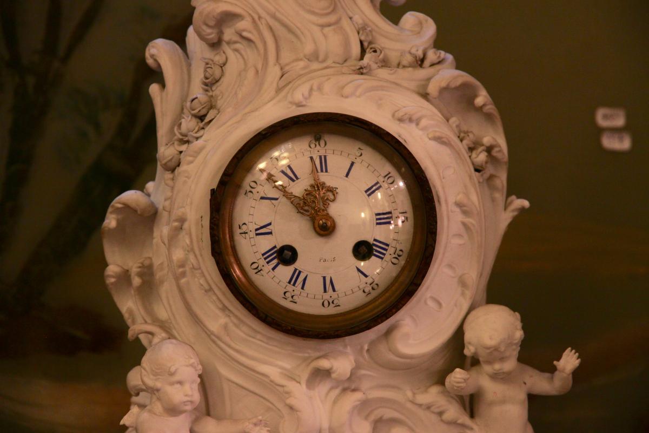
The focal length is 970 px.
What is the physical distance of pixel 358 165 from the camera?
2.02m

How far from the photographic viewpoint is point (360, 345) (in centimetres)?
205

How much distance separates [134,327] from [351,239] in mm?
515

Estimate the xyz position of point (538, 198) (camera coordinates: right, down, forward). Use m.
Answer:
(0.66, -0.05, 2.99)

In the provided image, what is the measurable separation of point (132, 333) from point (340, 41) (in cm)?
79

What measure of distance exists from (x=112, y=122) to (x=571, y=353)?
173 centimetres

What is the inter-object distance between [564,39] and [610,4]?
0.58 feet

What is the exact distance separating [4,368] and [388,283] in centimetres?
151

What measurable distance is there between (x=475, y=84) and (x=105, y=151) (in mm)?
1435

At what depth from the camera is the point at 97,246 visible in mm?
3074

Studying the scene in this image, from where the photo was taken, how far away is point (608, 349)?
2.92 m

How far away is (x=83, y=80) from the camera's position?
311cm

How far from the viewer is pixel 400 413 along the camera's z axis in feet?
6.82

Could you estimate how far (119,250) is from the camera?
2205 mm

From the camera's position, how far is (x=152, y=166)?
122 inches

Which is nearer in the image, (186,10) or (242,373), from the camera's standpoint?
(242,373)

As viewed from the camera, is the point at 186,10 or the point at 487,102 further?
the point at 186,10

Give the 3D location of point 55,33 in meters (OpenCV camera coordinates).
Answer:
(-0.86, -0.59, 3.10)

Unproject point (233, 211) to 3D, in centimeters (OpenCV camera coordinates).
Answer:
(-19, -1, 201)

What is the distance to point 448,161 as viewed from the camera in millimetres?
2066

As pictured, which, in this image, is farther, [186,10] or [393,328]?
[186,10]
